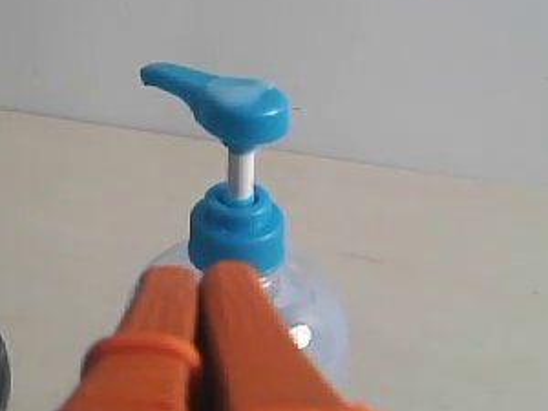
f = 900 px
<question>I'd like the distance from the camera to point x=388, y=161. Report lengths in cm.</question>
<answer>I'd estimate 78.8 centimetres.</answer>
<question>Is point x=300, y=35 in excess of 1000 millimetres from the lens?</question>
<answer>nope</answer>
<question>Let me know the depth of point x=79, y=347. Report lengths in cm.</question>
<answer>Somewhere near 58.9 centimetres.</answer>
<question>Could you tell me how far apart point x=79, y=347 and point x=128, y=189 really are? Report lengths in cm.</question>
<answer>Straight line: 19.1 centimetres.</answer>
